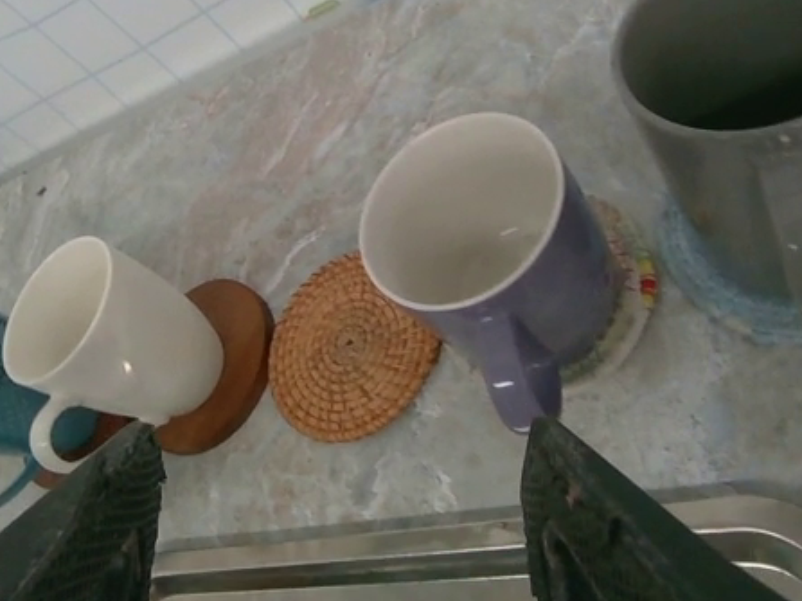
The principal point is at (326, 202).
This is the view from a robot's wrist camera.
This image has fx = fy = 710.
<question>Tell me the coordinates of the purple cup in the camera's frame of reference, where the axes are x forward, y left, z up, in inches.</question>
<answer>[13.7, -3.4, -0.8]</answer>
